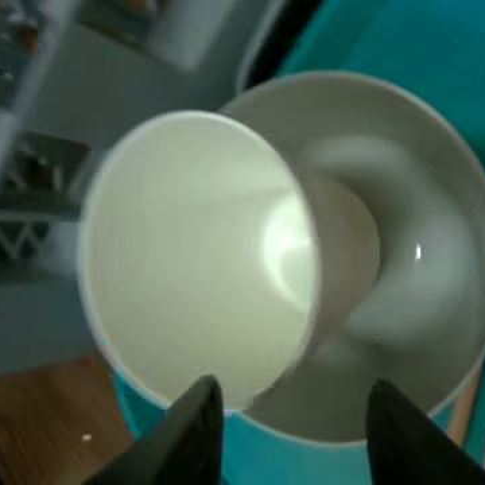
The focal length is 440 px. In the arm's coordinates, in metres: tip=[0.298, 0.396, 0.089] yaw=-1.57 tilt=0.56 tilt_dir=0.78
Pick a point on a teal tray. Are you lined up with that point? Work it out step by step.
Teal tray: pixel (460, 51)
Going straight down, the gripper lands at: (382, 318)
Error right in the picture ≈ 0.028 m
Error up in the picture ≈ 0.102 m
Picture right, in the arm's axes = (cos(yaw), sin(yaw)) = (cos(-1.57), sin(-1.57)) = (0.001, -1.000)
Picture up, in the arm's axes = (-sin(yaw), cos(yaw)) = (1.000, 0.001)
Move = error right * picture right + error up * picture up = 0.028 * (0.001, -1.000) + 0.102 * (1.000, 0.001) = (0.102, -0.028) m
Goal = tip + move = (0.298, 0.396) + (0.102, -0.028) = (0.400, 0.368) m
Distance to move = sqrt(0.102^2 + (-0.028)^2) = 0.106 m
Lined up (within 0.02 m)? 0.106 >= 0.02, so no
